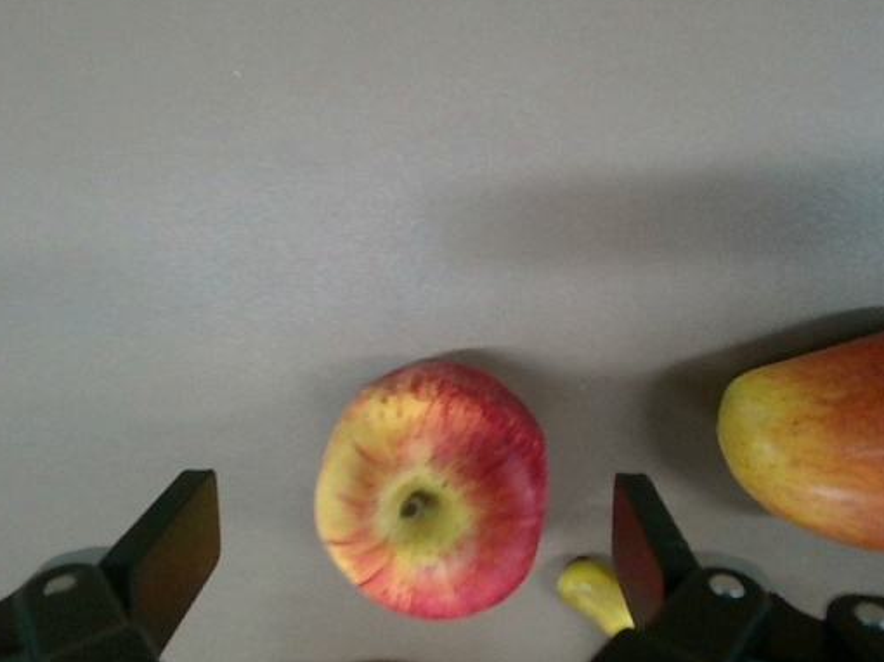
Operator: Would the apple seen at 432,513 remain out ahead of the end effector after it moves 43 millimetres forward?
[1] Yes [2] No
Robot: [2] No
